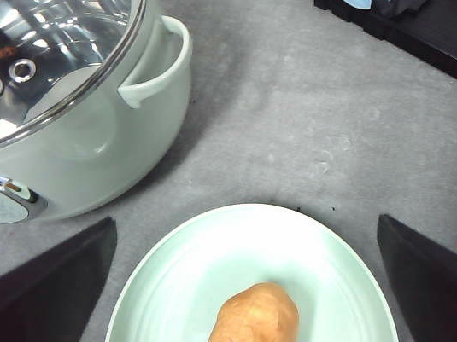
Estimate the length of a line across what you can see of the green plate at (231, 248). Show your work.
Physical size ≈ 17.4 cm
Opposite edges: (132, 273), (370, 273)
Size in the image = 370 - 132 = 238 px
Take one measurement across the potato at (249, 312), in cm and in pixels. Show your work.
Physical size ≈ 5.2 cm
Opposite edges: (219, 312), (297, 312)
Size in the image = 297 - 219 = 78 px
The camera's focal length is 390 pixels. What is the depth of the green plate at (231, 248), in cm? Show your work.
Depth = focal length · physical size / size in the image = 390 · 17.4 / 238 = 28.5 cm
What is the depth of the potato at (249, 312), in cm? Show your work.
Depth = focal length · physical size / size in the image = 390 · 5.2 / 78 = 26.0 cm
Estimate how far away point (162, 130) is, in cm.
32.7
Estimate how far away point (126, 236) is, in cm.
33.8
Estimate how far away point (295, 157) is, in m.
0.352
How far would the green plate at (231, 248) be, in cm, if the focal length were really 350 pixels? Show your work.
Depth = focal length · physical size / size in the image = 350 · 17.4 / 238 = 25.6 cm
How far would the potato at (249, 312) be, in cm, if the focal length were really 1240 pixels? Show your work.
Depth = focal length · physical size / size in the image = 1240 · 5.2 / 78 = 82.7 cm
